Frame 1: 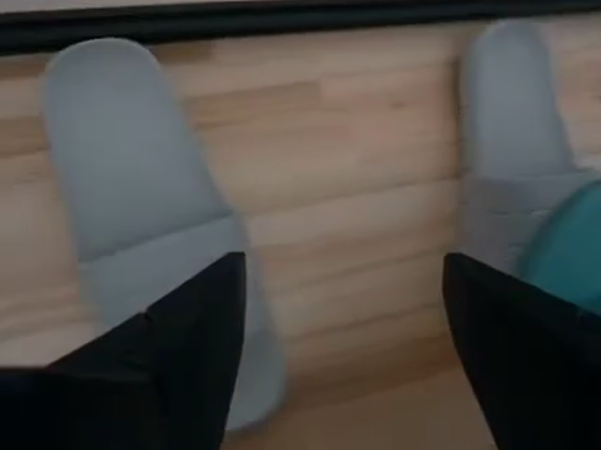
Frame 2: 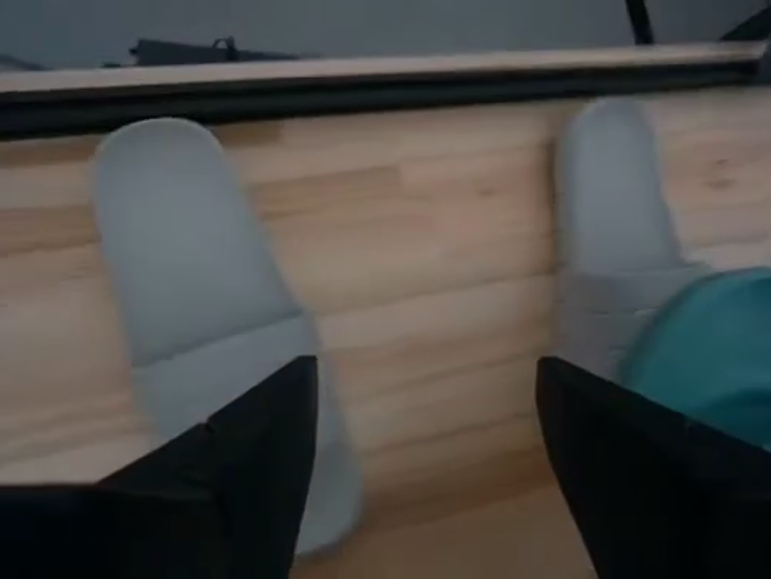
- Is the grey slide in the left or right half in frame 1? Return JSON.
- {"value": "left"}
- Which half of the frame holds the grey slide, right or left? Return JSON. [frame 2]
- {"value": "left"}
